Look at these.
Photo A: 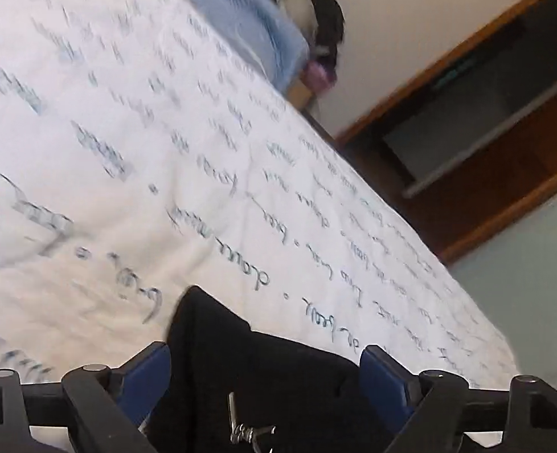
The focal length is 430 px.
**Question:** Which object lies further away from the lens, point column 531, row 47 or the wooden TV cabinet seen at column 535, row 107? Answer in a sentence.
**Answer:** Comparing how far point column 531, row 47 and the wooden TV cabinet seen at column 535, row 107 are from the camera, the farther is point column 531, row 47.

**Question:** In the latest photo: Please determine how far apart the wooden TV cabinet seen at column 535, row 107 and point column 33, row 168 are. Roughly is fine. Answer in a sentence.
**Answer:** The wooden TV cabinet seen at column 535, row 107 and point column 33, row 168 sit about 3266 millimetres from each other.

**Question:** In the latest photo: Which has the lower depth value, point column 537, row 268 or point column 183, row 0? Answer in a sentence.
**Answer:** Comparing how far point column 537, row 268 and point column 183, row 0 are from the camera, the nearer is point column 183, row 0.

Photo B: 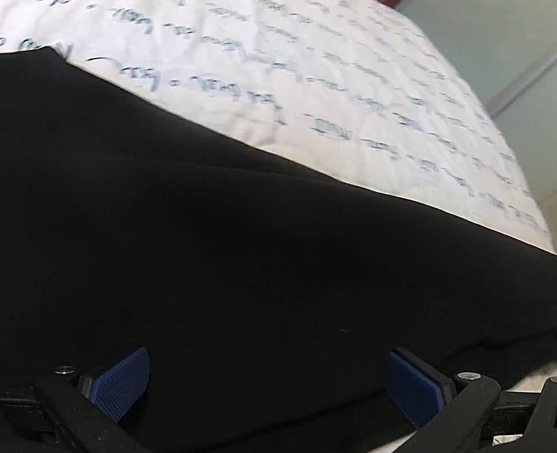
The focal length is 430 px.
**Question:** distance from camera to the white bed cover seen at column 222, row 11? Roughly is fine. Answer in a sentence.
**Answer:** The z-distance from the camera to the white bed cover seen at column 222, row 11 is 355 millimetres.

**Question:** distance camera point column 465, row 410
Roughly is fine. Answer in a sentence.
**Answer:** Point column 465, row 410 is at a depth of 78 millimetres.

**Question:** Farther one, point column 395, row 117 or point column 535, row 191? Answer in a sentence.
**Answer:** Of point column 395, row 117 and point column 535, row 191, the more remote from the camera is point column 535, row 191.

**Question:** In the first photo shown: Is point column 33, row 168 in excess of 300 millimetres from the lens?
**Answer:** No.

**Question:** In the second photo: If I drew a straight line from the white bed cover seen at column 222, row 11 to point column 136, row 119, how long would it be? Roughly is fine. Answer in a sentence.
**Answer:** A string stretched from the white bed cover seen at column 222, row 11 to point column 136, row 119 would measure 202 millimetres.

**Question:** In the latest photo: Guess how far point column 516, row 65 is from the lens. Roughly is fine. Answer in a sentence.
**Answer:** The distance between the lens and point column 516, row 65 is 934 millimetres.

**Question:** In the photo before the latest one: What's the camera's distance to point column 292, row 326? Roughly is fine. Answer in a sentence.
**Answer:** The distance between the camera and point column 292, row 326 comes out to 276 millimetres.

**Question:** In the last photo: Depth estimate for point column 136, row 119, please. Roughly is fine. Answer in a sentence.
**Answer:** From where the picture was taken, point column 136, row 119 is about 213 millimetres away.

